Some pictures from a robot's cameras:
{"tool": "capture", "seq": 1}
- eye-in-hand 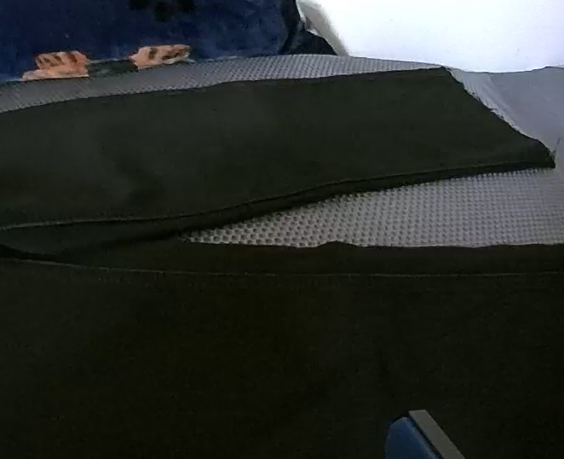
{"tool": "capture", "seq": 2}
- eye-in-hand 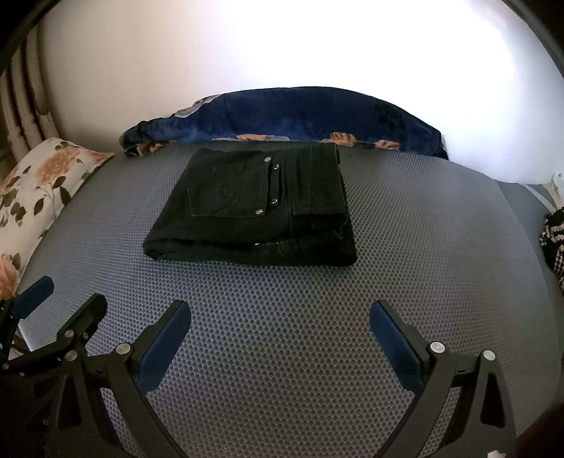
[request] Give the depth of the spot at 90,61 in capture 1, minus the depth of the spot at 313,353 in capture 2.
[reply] 11.9 inches
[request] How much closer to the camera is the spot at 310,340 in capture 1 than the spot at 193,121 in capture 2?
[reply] 5.2 inches
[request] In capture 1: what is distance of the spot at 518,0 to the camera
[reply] about 25.0 inches
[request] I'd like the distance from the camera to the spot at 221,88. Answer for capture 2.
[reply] about 16.8 inches
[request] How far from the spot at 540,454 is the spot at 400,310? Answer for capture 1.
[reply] about 4.5 inches
